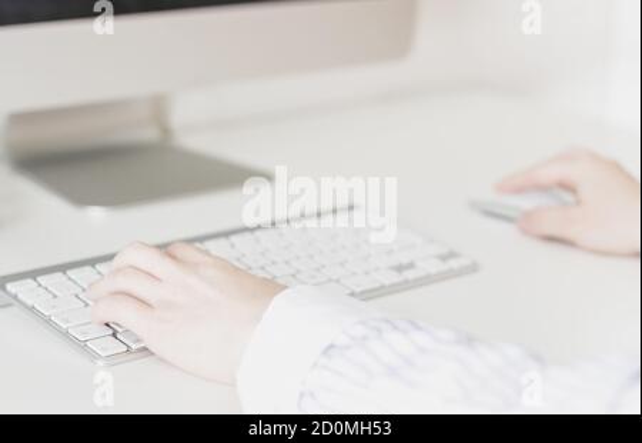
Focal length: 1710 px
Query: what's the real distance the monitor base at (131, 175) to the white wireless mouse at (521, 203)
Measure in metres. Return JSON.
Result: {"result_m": 0.34}
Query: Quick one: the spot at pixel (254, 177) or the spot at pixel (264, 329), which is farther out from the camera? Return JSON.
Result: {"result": "spot at pixel (254, 177)"}
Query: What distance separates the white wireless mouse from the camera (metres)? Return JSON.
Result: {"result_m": 1.40}
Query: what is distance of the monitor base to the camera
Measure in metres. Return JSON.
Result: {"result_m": 1.48}
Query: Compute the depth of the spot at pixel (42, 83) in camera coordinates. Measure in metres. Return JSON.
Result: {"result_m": 1.37}
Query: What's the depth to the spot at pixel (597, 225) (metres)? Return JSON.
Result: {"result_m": 1.32}
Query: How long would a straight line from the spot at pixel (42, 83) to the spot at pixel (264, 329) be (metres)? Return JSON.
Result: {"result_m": 0.38}
